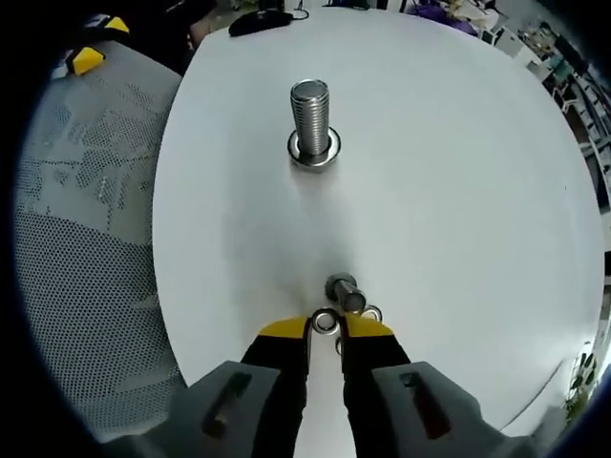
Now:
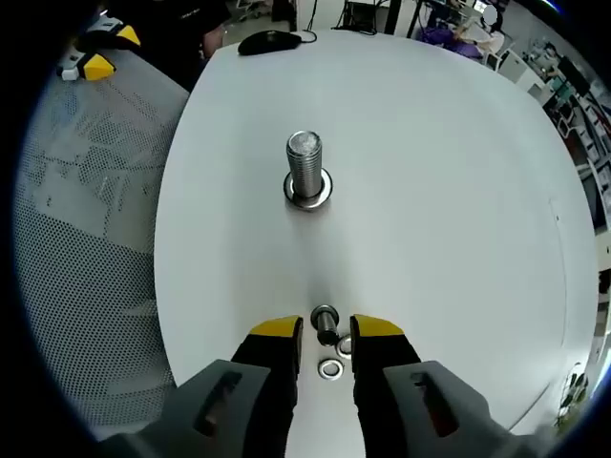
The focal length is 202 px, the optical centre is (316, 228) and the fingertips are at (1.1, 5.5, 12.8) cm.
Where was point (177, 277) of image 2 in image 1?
[176, 262]
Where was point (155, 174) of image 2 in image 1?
[151, 164]
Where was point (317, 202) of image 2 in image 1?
[325, 160]
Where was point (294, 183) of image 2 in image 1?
[299, 140]
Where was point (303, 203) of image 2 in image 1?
[310, 161]
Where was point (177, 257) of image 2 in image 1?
[175, 240]
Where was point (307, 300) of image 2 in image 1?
[318, 270]
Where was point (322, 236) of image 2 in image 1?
[332, 196]
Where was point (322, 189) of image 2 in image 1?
[329, 146]
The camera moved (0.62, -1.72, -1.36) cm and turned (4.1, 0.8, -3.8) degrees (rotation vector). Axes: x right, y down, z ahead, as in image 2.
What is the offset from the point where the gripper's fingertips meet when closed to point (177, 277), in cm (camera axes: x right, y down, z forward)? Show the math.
Match in image 1: (176, 262)
Lens distortion: too large to triangulate
Estimated depth: about 14.8 cm
Right of the camera: about -12.7 cm
Down from the camera: about 4.4 cm
From the fingertips = (right, down, depth) - fingertips = (-12.7, 4.4, 14.8) - (1.1, 5.5, 12.8) = (-13.8, -1.1, 2.0) cm
Would the fingertips close on that exact spot? no
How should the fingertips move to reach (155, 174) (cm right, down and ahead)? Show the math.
Match in image 1: (151, 164)
Lens distortion: too large to triangulate
Estimated depth: about 19.2 cm
Right of the camera: about -20.9 cm
Down from the camera: about -7.1 cm
From the fingertips = (right, down, depth) - fingertips = (-20.9, -7.1, 19.2) - (1.1, 5.5, 12.8) = (-22.0, -12.6, 6.4) cm
Would the fingertips close on that exact spot? no
